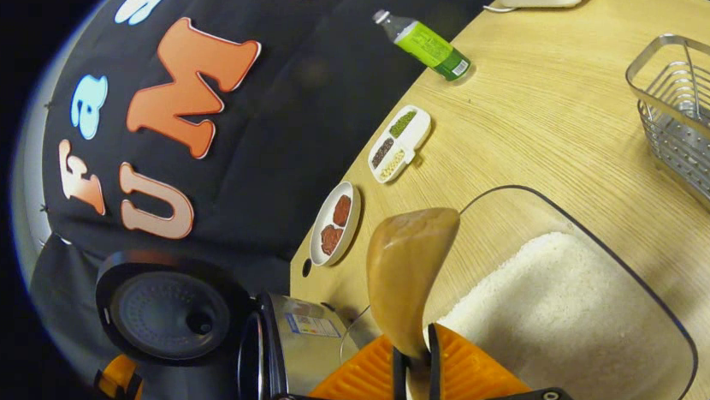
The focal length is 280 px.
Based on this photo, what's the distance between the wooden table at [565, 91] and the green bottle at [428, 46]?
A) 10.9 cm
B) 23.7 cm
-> B
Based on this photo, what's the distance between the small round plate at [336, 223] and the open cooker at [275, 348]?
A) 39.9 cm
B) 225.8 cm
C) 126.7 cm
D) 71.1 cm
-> A
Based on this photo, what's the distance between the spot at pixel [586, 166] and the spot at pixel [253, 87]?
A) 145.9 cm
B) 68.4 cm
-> B
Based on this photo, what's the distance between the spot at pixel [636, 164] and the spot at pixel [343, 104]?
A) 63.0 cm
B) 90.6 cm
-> A
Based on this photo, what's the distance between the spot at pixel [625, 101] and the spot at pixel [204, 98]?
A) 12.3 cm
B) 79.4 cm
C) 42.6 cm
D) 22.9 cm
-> B
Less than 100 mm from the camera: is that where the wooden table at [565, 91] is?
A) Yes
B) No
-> B
